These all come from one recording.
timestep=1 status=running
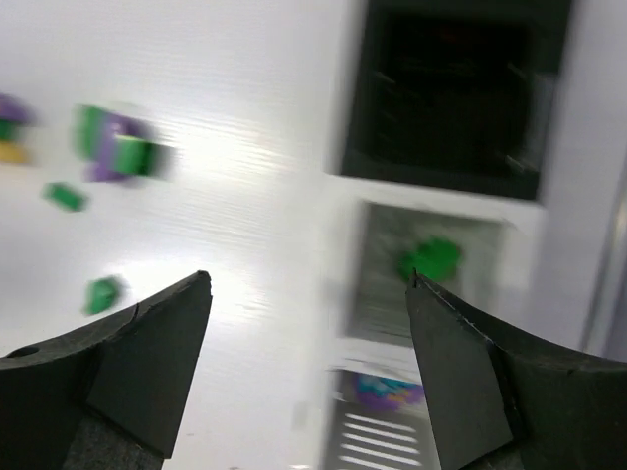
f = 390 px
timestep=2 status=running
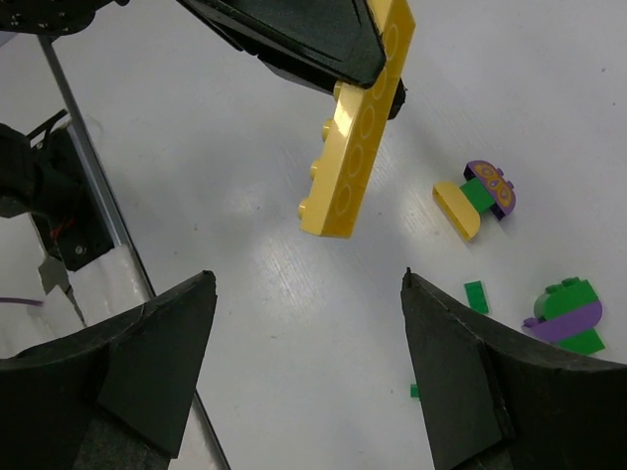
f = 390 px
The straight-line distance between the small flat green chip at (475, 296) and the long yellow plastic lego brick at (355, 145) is 29.1 cm.
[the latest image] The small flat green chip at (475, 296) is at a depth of 38.0 cm.
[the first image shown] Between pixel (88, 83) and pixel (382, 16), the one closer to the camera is pixel (382, 16).
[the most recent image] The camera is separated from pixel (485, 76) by 41.9 cm.
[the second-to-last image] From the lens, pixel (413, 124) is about 29.6 cm away.
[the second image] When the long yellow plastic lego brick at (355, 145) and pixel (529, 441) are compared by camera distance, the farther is the long yellow plastic lego brick at (355, 145).
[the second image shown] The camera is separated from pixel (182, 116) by 51.2 cm.
